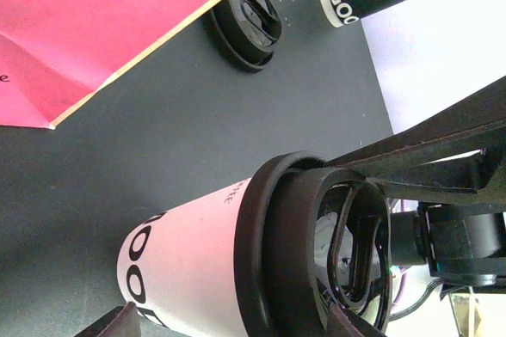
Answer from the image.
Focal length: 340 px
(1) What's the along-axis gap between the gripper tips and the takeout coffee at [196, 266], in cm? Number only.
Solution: 2.9
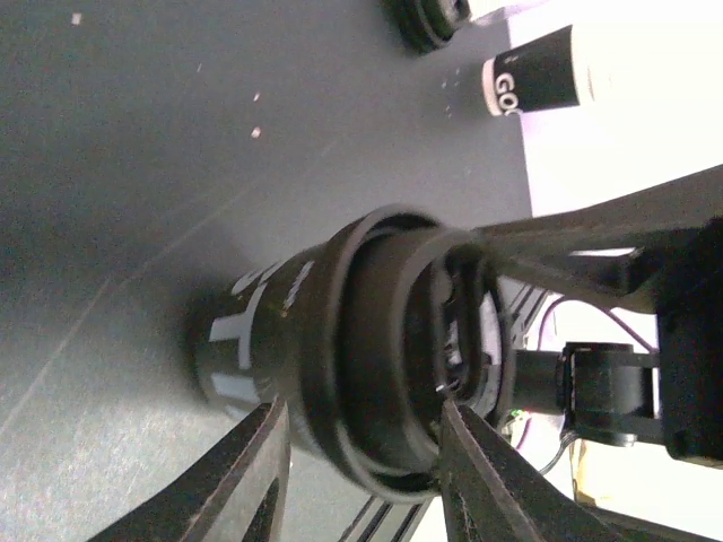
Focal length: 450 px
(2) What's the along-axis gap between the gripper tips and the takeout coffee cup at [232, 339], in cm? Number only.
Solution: 5.0
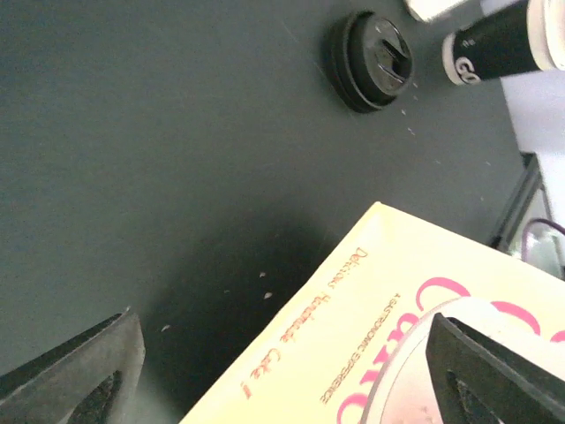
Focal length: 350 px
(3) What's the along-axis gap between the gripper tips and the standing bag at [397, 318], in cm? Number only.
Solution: 7.9
